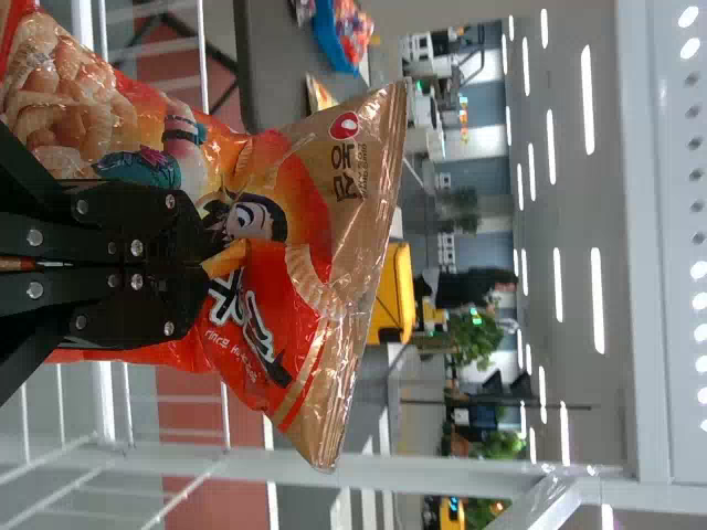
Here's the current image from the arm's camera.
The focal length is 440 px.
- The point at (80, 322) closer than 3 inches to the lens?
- No
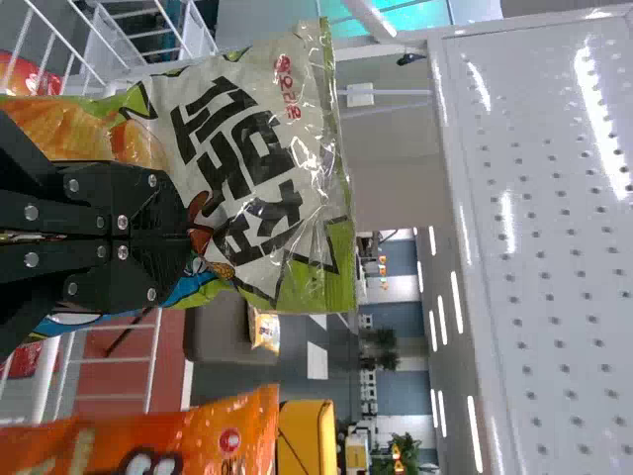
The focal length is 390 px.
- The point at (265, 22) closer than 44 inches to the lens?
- No
